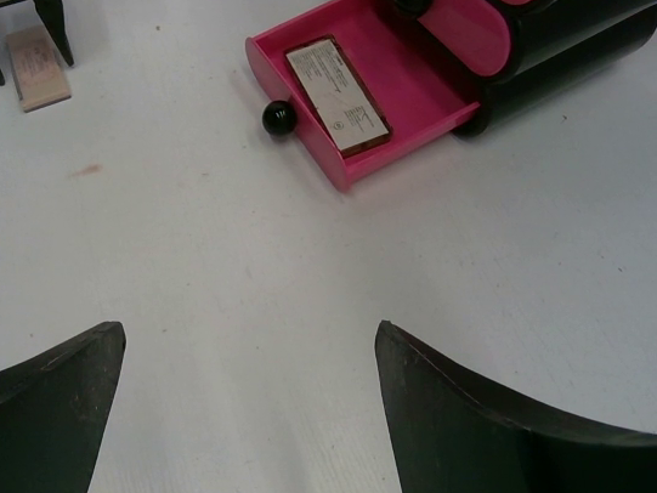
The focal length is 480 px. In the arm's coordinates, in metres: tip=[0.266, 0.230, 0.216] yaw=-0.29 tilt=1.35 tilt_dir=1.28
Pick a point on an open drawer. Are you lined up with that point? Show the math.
Open drawer: pixel (426, 100)
Going straight down, the gripper lands at: (262, 435)
Gap right in the image ≈ 0.145 m
Gap up in the image ≈ 0.284 m
Image right, in the arm's axes = (cos(yaw), sin(yaw)) = (cos(-0.29), sin(-0.29)) = (0.958, -0.286)
Image up, in the arm's axes = (-sin(yaw), cos(yaw)) = (0.286, 0.958)
Move = gap right × image right + gap up × image up = 0.145 × (0.958, -0.286) + 0.284 × (0.286, 0.958) = (0.220, 0.231) m
Target = tip + move = (0.266, 0.230) + (0.220, 0.231) = (0.486, 0.461) m
Distance to move = √(0.220² + 0.231²) = 0.319 m
Lined up (within 0.02 m)? 0.319 ≥ 0.02, so no
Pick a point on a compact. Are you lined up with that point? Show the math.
Compact: pixel (335, 94)
Going straight down, the gripper lands at: (262, 435)
Gap right in the image ≈ 0.063 m
Gap up in the image ≈ 0.285 m
Image right, in the arm's axes = (cos(yaw), sin(yaw)) = (cos(-0.29), sin(-0.29)) = (0.958, -0.286)
Image up, in the arm's axes = (-sin(yaw), cos(yaw)) = (0.286, 0.958)
Move = gap right × image right + gap up × image up = 0.063 × (0.958, -0.286) + 0.285 × (0.286, 0.958) = (0.142, 0.255) m
Target = tip + move = (0.266, 0.230) + (0.142, 0.255) = (0.408, 0.485) m
Distance to move = √(0.142² + 0.255²) = 0.292 m
Lined up (within 0.02 m)? 0.292 ≥ 0.02, so no
